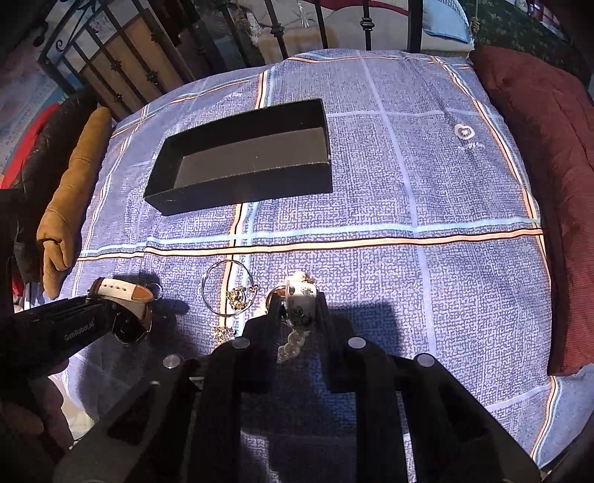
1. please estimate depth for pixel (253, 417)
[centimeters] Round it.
14 cm
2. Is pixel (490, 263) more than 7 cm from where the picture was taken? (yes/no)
yes
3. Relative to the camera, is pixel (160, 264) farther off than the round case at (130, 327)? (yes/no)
yes
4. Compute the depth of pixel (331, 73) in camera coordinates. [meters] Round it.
0.28 m
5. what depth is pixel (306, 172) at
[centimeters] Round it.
18 cm
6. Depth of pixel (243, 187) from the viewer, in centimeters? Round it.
20 cm
